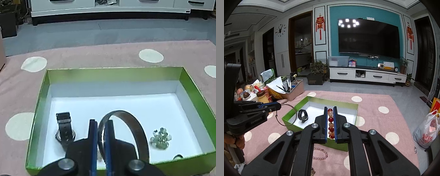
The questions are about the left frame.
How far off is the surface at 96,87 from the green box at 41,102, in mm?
Roughly 123 mm in a straight line.

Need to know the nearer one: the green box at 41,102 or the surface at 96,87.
The green box at 41,102, by the look of it.

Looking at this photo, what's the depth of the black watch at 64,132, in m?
0.278 m, roughly.

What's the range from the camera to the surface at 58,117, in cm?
It's roughly 28.8 cm from the lens.

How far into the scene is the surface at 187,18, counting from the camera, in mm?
2073 mm.

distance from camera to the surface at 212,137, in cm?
Somewhere near 28.5 cm.

